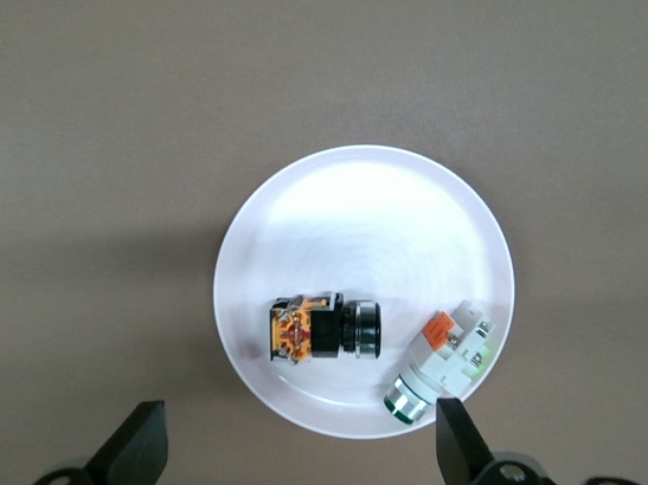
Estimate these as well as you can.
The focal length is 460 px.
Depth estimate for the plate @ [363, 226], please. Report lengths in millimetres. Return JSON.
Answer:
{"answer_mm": 292}
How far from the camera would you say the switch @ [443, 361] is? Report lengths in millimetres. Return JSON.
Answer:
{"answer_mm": 266}
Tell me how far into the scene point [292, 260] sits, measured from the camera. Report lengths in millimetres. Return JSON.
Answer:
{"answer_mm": 296}
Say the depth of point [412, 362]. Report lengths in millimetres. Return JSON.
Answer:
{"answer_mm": 287}
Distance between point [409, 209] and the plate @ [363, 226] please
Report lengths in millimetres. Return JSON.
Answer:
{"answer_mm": 31}
